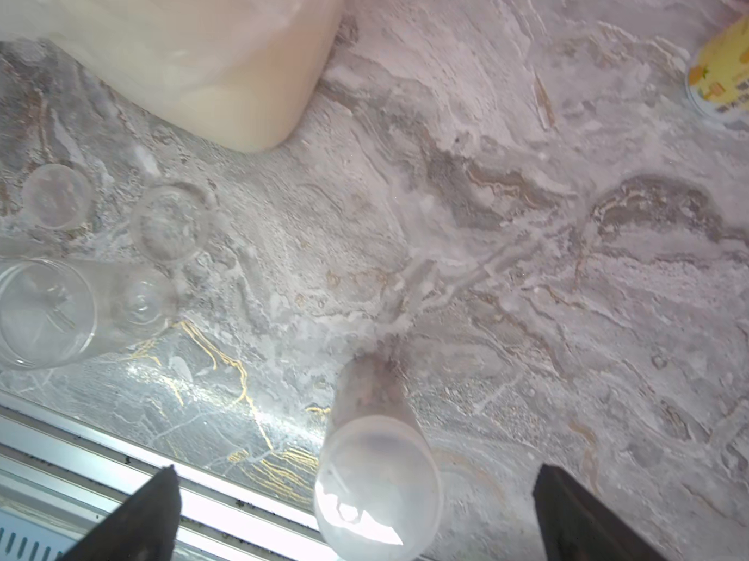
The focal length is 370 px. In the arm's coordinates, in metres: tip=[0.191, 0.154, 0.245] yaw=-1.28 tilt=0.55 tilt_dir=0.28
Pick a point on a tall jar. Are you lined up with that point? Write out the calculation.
Tall jar: at (374, 471)
Going straight down, the gripper lands at: (355, 420)
Offset right in the image ≈ 0.008 m
Offset up in the image ≈ -0.018 m
Image right, in the arm's axes = (cos(yaw), sin(yaw)) = (cos(-1.28), sin(-1.28)) = (0.287, -0.958)
Image up, in the arm's axes = (-sin(yaw), cos(yaw)) = (0.958, 0.287)
Move = offset right · image right + offset up · image up = 0.008 · (0.287, -0.958) + (-0.018) · (0.958, 0.287) = (-0.015, -0.013) m
New position = tip + move = (0.191, 0.154) + (-0.015, -0.013) = (0.176, 0.141) m
Distance to move = √((-0.015)² + (-0.013)²) = 0.01985 m
Lined up (within 0.02 m)? 0.01985 < 0.02, so yes
